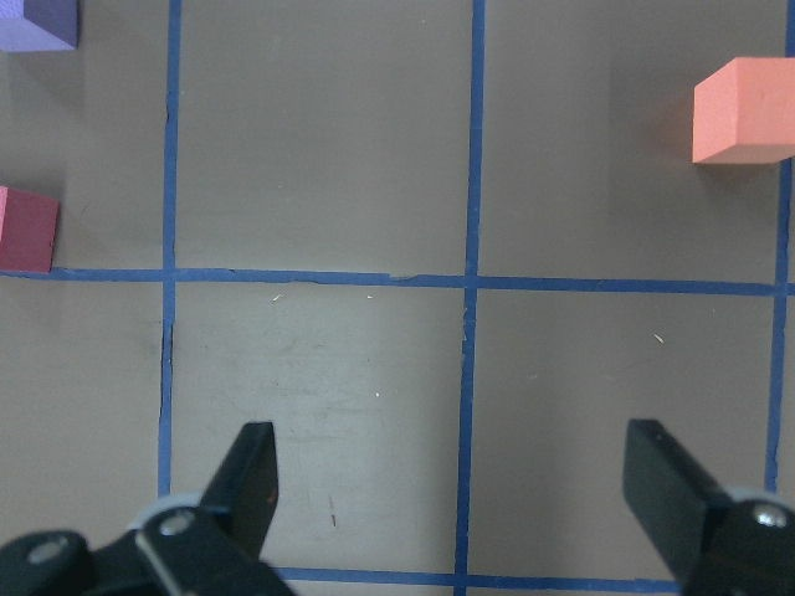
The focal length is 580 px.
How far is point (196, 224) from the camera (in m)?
0.459
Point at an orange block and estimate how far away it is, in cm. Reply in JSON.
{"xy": [743, 108], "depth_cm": 38.6}
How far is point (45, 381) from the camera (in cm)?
46.7
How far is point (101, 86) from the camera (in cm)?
45.9
